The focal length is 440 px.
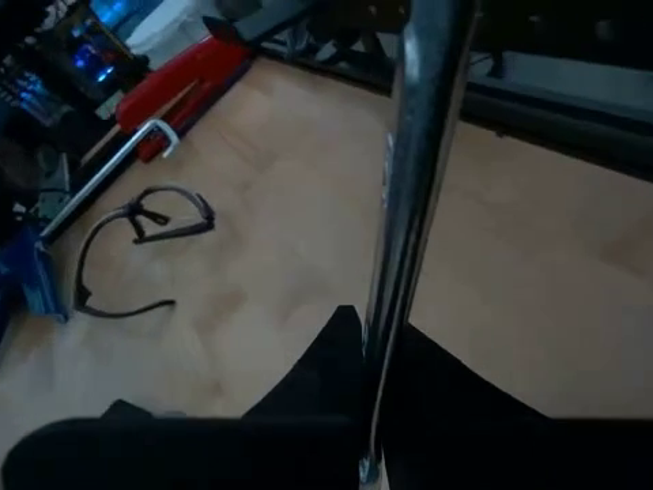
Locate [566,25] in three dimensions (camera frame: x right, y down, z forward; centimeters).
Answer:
(10.1, -9.2, 18.6)

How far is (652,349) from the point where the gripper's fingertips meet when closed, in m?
0.117

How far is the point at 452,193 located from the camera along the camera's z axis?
0.803 ft

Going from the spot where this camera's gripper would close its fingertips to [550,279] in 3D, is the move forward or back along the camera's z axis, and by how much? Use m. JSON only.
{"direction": "forward", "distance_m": 0.079}

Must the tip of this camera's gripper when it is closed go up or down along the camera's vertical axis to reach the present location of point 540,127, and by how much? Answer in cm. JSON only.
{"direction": "up", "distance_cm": 7.8}

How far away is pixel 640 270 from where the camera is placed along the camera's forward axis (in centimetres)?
17.2

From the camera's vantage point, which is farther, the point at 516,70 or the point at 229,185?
the point at 229,185

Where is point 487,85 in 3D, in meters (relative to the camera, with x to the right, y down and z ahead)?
(0.090, -0.090, 0.249)

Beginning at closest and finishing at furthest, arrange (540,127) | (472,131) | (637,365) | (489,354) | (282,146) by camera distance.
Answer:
(637,365) < (489,354) < (540,127) < (472,131) < (282,146)

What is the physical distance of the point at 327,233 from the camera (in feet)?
0.922

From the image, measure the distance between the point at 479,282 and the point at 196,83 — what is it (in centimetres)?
42.2

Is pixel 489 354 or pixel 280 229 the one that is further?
pixel 280 229

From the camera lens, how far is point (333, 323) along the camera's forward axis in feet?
0.309

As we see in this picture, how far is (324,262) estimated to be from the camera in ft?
0.878

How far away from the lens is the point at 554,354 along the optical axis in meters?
0.171

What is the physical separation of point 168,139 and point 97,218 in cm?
12.2

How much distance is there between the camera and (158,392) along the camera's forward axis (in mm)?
279

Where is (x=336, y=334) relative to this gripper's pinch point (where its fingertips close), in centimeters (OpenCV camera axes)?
(-0.7, -0.1, -2.2)

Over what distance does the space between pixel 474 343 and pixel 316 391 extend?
144mm

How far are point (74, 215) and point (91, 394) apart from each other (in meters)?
0.282

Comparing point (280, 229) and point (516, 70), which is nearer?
point (516, 70)

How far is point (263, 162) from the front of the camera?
37.6 cm

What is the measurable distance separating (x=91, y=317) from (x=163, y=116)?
0.791 feet

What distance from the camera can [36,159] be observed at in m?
0.631

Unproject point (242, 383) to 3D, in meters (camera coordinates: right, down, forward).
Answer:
(-0.047, 0.078, 0.247)

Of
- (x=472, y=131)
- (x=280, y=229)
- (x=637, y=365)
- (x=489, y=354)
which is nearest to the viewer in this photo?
(x=637, y=365)

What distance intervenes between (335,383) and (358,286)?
176 mm
